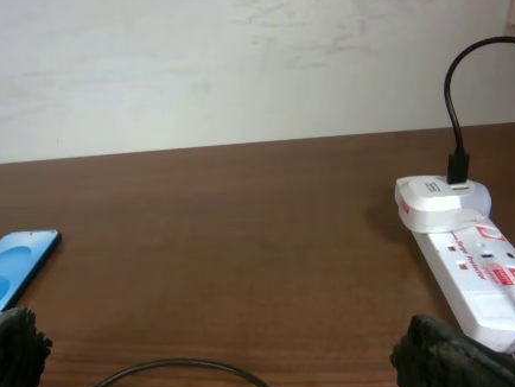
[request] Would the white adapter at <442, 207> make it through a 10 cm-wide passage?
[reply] yes
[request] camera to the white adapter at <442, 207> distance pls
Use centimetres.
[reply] 32.6 cm
